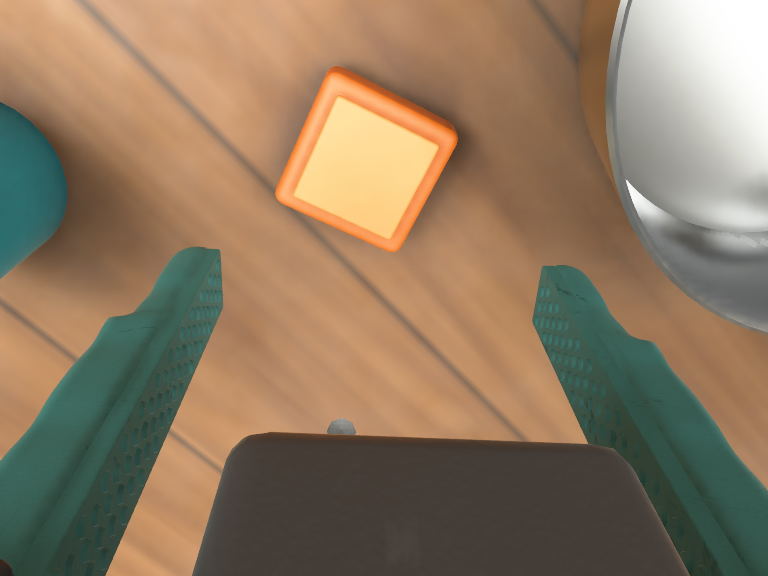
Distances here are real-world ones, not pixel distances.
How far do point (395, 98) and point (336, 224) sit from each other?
50mm

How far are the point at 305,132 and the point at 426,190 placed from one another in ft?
0.157

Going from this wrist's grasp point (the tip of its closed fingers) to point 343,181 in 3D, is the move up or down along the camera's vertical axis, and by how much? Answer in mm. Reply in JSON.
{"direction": "up", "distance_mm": 37}

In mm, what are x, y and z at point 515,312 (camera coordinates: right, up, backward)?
(58, -11, -285)

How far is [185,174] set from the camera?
10.08 inches

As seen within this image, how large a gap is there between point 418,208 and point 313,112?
5.1 cm

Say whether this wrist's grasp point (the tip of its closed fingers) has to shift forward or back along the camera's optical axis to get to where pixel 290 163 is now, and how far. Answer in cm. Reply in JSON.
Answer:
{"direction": "forward", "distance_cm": 6.5}

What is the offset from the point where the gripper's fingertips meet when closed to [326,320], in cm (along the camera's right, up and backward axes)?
(-2.4, -1.5, -11.7)

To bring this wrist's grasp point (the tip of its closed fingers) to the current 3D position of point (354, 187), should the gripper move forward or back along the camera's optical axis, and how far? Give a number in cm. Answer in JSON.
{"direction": "forward", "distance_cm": 6.5}

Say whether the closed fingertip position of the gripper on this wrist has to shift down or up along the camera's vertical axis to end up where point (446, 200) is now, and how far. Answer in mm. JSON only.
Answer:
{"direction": "up", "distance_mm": 35}

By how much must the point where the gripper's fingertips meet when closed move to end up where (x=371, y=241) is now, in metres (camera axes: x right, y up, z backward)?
(-0.004, 0.017, -0.078)

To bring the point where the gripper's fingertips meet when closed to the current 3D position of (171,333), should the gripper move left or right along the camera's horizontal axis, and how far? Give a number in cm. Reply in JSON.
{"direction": "left", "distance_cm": 4.0}

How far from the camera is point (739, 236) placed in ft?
0.862

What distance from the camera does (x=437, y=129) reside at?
229 mm

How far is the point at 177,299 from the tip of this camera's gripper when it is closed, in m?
0.053

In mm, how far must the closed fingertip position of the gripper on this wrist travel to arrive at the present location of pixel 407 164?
76

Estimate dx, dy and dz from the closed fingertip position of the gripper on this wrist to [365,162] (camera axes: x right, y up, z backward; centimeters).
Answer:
(-0.6, 4.4, -6.1)

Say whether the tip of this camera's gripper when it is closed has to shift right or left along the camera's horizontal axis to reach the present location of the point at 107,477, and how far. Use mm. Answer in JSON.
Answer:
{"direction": "left", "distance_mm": 38}

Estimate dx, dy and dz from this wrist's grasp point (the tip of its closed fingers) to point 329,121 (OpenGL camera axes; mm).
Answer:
(-18, 57, -55)

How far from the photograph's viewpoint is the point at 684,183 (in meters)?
0.256
